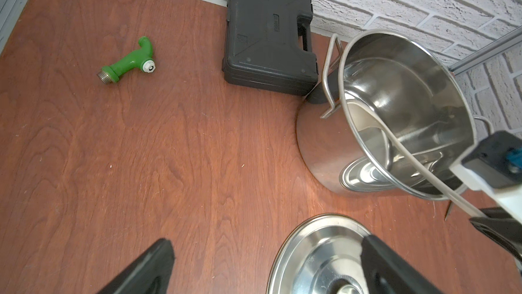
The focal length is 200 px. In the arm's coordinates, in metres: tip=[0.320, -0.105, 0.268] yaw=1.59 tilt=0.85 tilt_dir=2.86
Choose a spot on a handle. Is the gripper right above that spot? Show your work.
Handle: at (324, 70)
Spot straight below the gripper: (218, 216)
Gap right in the picture ≈ 0.108 m
Gap up in the picture ≈ 0.171 m
Picture right, in the arm's axes = (cos(yaw), sin(yaw)) = (cos(1.59), sin(1.59)) = (-0.019, 1.000)
Picture up, in the arm's axes = (-sin(yaw), cos(yaw)) = (-1.000, -0.019)
Move = gap right × picture right + gap up × picture up = 0.108 × (-0.019, 1.000) + 0.171 × (-1.000, -0.019) = (-0.173, 0.105) m
Goal = tip + move = (0.320, -0.105) + (-0.173, 0.105) = (0.147, 0.000) m
Distance to move = √((-0.173)² + 0.105²) = 0.202 m
Lined up (within 0.02 m)? 0.202 ≥ 0.02, so no
